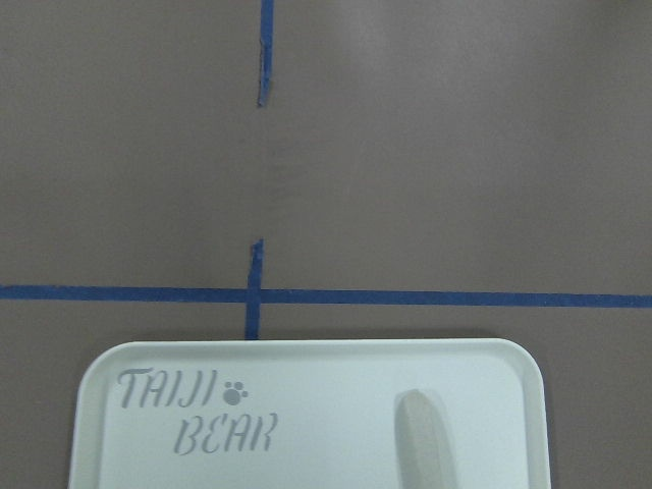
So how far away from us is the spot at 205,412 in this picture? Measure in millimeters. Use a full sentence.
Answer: Measured from the camera, the spot at 205,412 is 313 mm away.
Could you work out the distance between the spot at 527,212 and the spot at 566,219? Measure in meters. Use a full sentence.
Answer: The spot at 527,212 and the spot at 566,219 are 0.032 m apart.
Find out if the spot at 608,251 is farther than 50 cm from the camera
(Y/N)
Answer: N
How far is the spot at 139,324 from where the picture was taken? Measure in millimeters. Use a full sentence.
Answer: The spot at 139,324 sits 322 mm from the camera.
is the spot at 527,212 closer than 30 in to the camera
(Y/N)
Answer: Y
